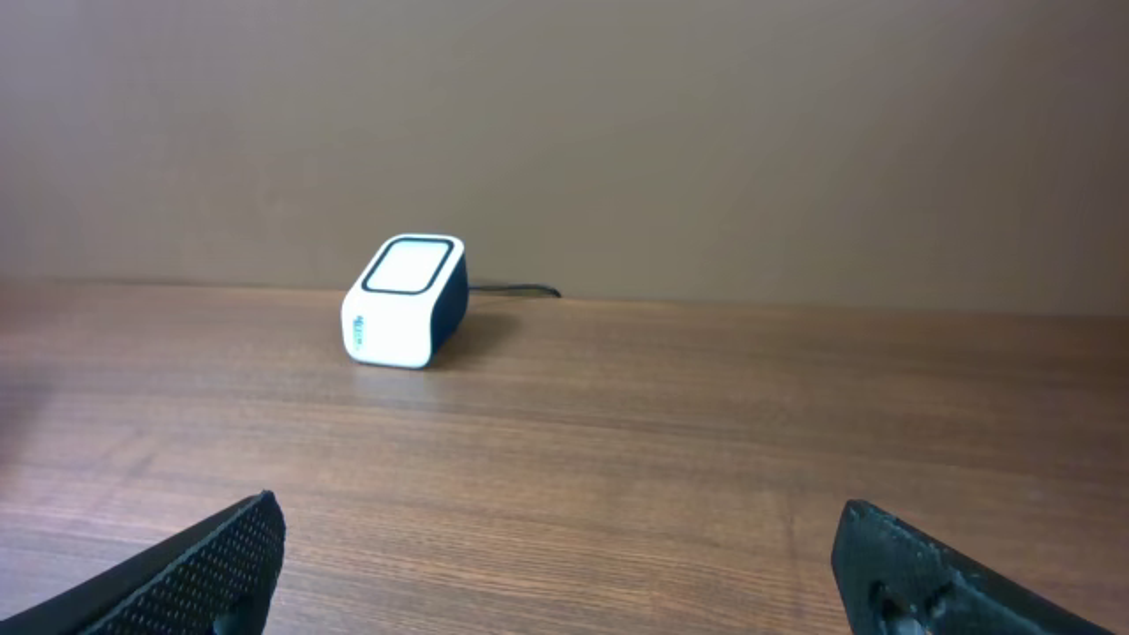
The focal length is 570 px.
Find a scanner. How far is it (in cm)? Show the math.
Pixel: (404, 302)
Endpoints: (344, 301), (468, 301)
Size in pixels = 468 - 344 = 124 px
True size ≈ 11.4 cm
Depth = focal length × true size / size in pixels = 570 × 11.4 / 124 = 52.4 cm
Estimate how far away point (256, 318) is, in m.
0.629
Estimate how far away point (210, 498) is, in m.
0.372
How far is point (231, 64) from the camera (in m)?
0.593
